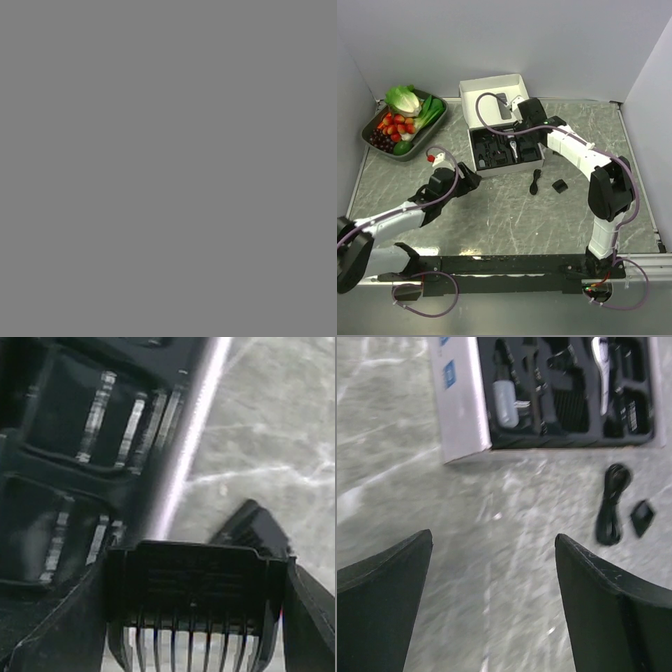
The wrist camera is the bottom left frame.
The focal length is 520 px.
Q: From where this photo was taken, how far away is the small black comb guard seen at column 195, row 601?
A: roughly 5.5 inches
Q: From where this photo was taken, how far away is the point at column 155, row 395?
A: roughly 9.1 inches
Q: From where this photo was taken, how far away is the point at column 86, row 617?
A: roughly 4.9 inches
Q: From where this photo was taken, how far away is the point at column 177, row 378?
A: roughly 9.2 inches
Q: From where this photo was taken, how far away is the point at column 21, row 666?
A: roughly 3.3 inches
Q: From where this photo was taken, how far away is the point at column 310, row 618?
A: roughly 4.0 inches
